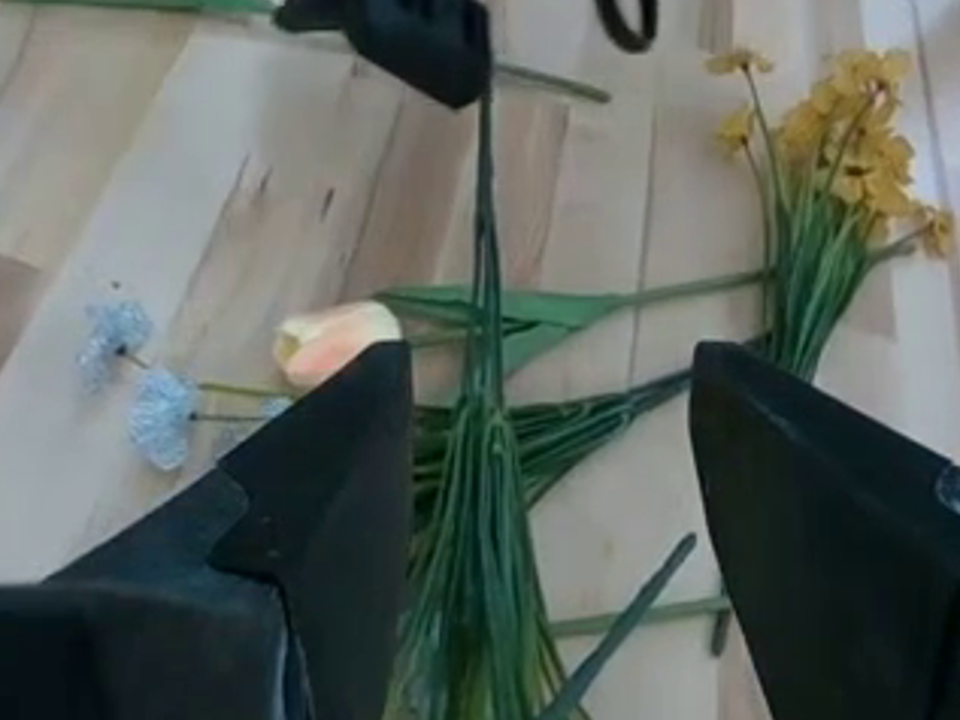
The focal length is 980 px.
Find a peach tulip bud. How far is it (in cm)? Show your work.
Pixel: (322, 337)
Opposite edges: (281, 362), (386, 309)
Size in the image = sqrt((386 - 281)**2 + (362 - 309)**2) = 118 px
Physical size ~ 4.2 cm
Depth = focal length * physical size / size in the image = 980 * 4.2 / 118 = 34.9 cm
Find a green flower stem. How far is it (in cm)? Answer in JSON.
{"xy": [685, 606], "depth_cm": 35.3}
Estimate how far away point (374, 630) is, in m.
0.082
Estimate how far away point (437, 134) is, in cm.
44.6
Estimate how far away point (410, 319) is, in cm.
38.3
